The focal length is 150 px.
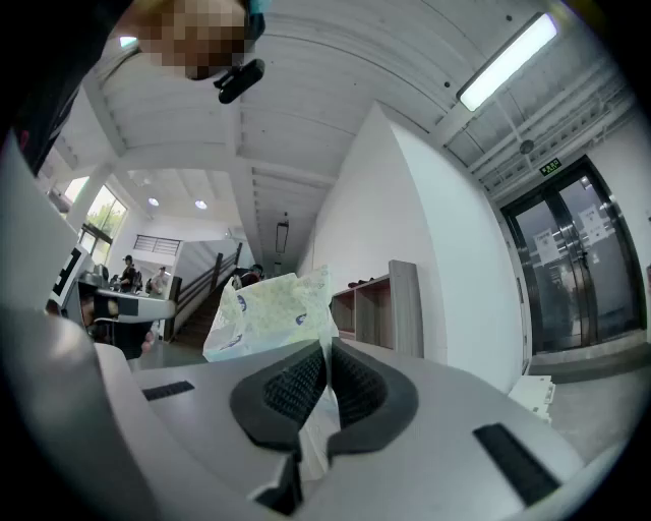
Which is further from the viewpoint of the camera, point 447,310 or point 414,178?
point 414,178

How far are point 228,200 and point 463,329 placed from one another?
150.85 inches

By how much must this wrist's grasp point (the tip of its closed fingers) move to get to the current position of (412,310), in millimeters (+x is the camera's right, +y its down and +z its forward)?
(318, 128, 395)

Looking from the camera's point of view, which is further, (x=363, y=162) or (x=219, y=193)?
(x=219, y=193)

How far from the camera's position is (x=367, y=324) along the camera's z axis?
715 millimetres

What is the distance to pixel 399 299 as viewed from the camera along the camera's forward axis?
0.503 meters

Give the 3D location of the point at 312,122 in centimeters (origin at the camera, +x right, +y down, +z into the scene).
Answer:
(-15.8, -156.2, 137.8)

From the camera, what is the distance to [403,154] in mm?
719

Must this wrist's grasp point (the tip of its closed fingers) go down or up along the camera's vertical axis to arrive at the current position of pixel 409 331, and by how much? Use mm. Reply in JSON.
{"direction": "down", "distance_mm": 193}

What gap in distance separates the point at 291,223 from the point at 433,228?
3019mm

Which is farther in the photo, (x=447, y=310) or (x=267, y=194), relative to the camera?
(x=267, y=194)

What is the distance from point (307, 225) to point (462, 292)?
3085mm

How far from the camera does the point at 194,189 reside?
2.401m

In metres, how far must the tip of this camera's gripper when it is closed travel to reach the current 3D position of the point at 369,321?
0.701

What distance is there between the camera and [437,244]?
20.39 inches

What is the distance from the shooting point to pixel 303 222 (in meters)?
3.180

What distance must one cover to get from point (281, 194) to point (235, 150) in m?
1.077

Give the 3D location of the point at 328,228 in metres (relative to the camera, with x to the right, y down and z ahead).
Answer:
(0.016, -0.447, 2.061)

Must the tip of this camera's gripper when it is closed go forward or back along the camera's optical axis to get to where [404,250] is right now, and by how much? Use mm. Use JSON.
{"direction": "forward", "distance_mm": 557}

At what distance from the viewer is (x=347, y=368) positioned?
3.30 inches

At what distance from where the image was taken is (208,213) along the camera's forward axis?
3.093 metres

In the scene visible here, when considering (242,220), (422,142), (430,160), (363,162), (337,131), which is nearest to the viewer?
(430,160)

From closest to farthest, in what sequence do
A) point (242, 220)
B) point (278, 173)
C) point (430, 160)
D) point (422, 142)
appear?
point (430, 160) → point (422, 142) → point (278, 173) → point (242, 220)

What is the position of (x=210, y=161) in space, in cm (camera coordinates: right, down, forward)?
(-165.8, -142.1, 163.6)

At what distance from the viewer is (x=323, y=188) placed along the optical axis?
2.387 m

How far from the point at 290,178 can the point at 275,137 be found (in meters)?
0.705

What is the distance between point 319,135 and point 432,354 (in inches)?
85.52
